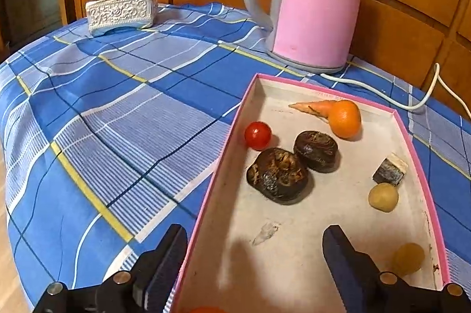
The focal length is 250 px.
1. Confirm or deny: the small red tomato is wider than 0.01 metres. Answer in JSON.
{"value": true}
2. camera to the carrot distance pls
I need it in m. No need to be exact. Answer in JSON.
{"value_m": 0.28}
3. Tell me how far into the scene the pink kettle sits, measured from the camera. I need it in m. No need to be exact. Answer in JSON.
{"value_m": 0.31}
